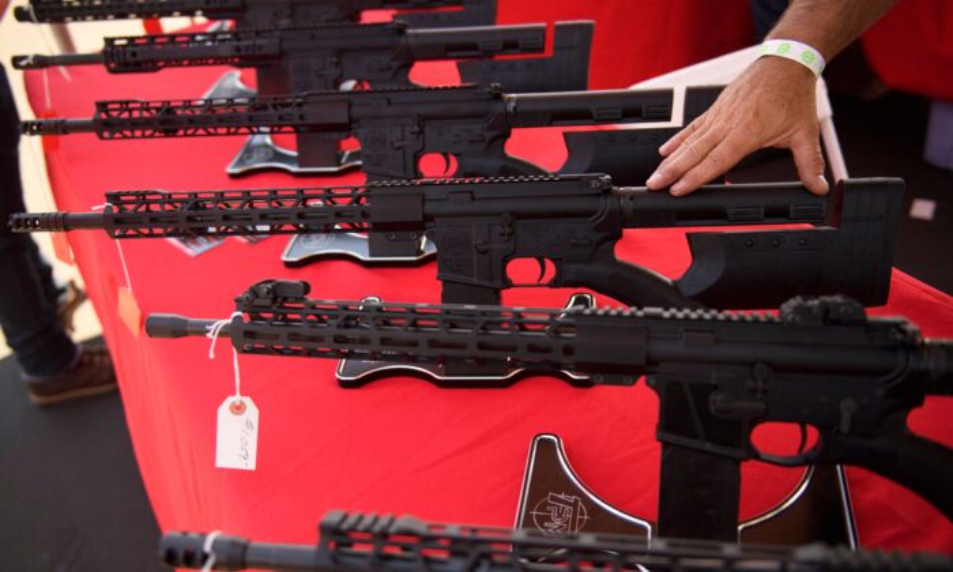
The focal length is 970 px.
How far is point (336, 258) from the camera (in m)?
1.196
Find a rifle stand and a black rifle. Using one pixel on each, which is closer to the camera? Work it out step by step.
Rifle stand: pixel (595, 515), depth ~ 84.0 cm
Black rifle: pixel (554, 229), depth ~ 93.1 cm
Compare the depths: 84.0 < 93.1
Closer to the camera: rifle stand
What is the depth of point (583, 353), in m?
0.757
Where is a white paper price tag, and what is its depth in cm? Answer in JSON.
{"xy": [237, 433], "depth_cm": 87.8}
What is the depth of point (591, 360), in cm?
75.7
